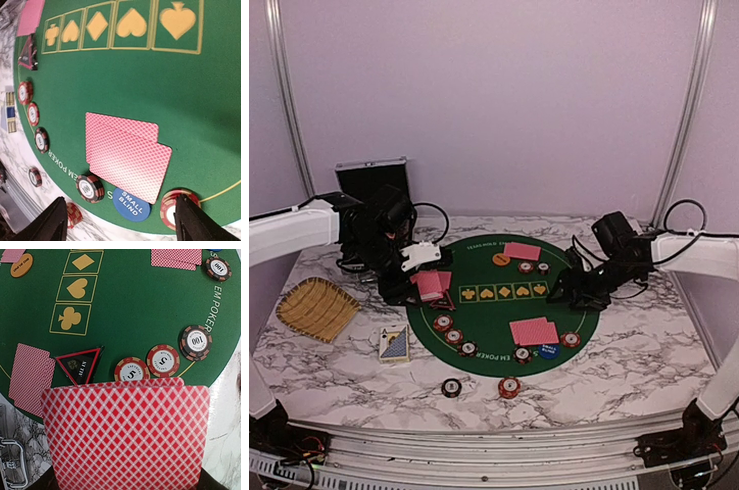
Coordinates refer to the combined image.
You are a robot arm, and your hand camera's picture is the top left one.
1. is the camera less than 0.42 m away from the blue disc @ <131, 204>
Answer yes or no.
Yes
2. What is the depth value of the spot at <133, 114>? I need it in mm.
163 mm
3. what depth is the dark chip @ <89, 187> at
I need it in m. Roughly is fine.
0.20 m
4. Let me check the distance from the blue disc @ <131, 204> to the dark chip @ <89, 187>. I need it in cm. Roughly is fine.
6 cm
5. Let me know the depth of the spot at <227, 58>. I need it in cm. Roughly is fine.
11 cm
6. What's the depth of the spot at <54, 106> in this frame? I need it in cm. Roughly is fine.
23 cm
